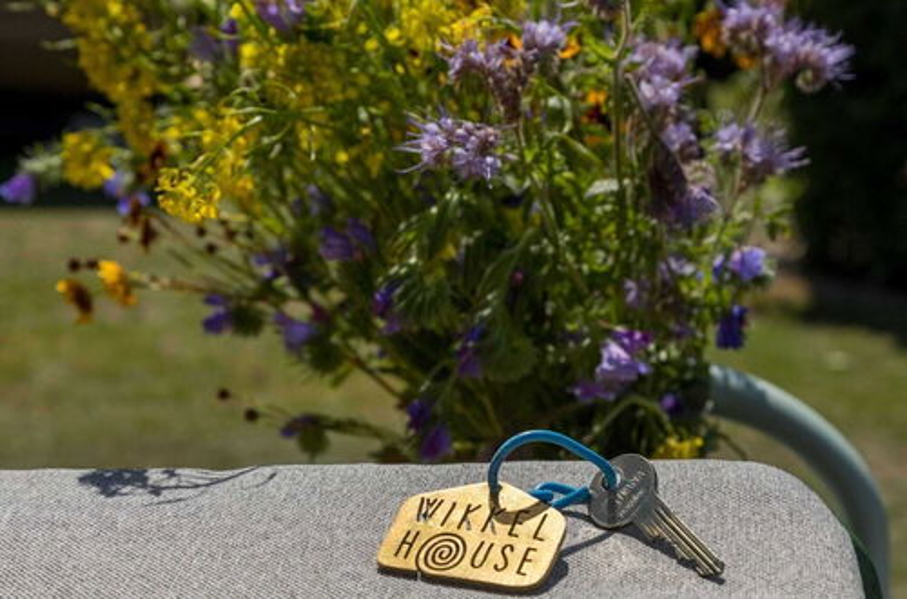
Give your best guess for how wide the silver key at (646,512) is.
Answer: Approximately 21 millimeters.
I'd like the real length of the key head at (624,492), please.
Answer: Approximately 27 millimeters.
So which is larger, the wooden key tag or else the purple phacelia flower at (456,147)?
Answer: Looks like the wooden key tag.
